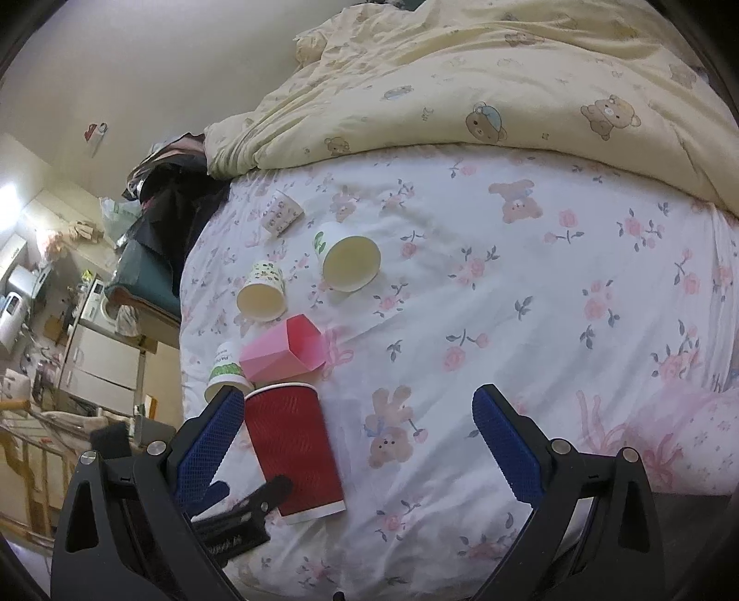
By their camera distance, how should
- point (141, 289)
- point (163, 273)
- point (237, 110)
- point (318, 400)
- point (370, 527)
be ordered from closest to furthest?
point (370, 527) < point (318, 400) < point (141, 289) < point (163, 273) < point (237, 110)

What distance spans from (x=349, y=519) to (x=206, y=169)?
4.102ft

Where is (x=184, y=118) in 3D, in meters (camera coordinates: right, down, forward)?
(-0.948, -1.033, 1.075)

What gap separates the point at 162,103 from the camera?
37.84 inches

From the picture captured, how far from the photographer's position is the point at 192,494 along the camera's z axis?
6.2 cm

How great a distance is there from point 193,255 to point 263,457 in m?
0.66

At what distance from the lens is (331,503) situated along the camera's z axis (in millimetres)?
204

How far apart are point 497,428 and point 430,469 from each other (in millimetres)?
139

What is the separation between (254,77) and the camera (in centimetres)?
106.0

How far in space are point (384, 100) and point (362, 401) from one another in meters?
0.43

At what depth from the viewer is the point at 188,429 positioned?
7.7 centimetres

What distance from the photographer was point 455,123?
0.28 meters

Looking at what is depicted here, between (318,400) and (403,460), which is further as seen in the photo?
(318,400)

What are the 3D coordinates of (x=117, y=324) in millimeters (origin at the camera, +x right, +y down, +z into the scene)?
(-875, 60, 760)

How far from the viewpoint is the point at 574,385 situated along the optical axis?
6.20 inches

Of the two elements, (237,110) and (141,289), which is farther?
(237,110)

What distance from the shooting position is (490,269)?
244 mm
